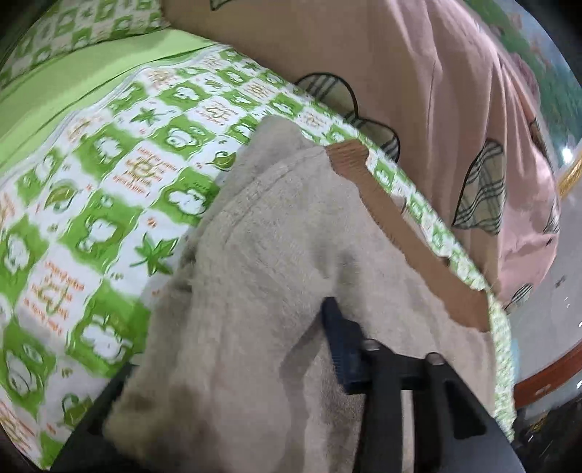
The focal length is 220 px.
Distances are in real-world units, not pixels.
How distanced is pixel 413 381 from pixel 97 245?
0.507ft

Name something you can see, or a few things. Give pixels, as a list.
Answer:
- brown band [407,233]

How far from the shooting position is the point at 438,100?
0.217 m

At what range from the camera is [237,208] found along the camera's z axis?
11.6 centimetres

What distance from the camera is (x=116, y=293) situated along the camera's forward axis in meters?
0.082

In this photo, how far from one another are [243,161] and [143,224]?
78 millimetres

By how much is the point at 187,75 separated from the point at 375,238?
0.243m

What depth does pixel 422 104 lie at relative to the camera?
0.228 m

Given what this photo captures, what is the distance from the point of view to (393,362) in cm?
6.6

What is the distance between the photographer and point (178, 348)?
0.079m

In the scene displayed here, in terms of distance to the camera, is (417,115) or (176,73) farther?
(417,115)

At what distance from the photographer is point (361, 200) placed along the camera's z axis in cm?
18.0

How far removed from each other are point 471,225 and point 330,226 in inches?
16.21

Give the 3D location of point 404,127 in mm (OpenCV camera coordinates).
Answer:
(175, -173, 268)

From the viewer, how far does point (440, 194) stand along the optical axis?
1.077 ft

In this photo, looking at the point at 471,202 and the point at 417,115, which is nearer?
the point at 417,115

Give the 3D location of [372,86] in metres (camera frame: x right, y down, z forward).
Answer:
(0.116, -0.213, 0.232)

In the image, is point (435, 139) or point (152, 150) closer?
point (152, 150)
